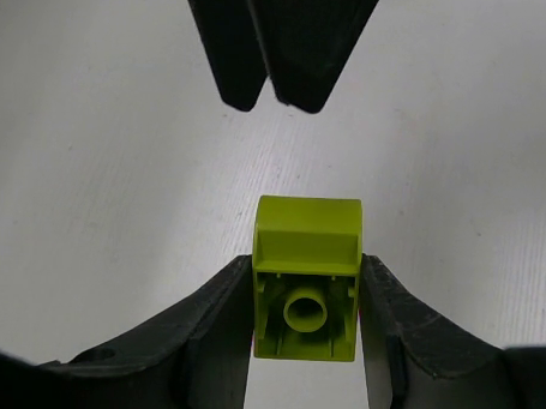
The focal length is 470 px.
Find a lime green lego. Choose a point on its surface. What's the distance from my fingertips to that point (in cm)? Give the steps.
Where the fingertips would meet: pixel (305, 265), depth: about 14.9 cm
Lime green lego: pixel (309, 240), depth: about 13.2 cm
Forward = object depth - fingertip depth = 13.2 - 14.9 = -1.7 cm
Right of the fingertips: about 0.2 cm
Down from the fingertips: about -0.9 cm
Straight-line distance = sqrt(forward^2 + right^2 + down^2) = sqrt((-1.7)^2 + 0.2^2 + (-0.9)^2) = 1.9 cm
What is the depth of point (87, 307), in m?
0.36
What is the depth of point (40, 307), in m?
0.36
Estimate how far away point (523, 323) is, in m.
0.35
